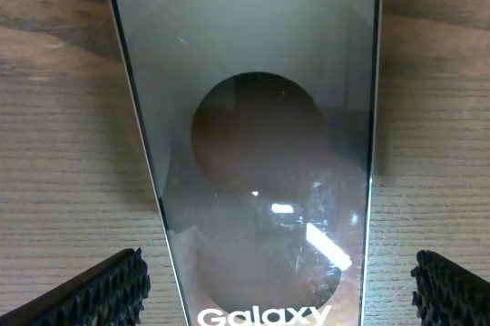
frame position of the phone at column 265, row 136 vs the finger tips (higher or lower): higher
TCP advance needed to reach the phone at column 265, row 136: 3 cm
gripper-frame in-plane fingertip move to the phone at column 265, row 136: 1 cm to the left and 3 cm up
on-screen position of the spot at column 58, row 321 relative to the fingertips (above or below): below
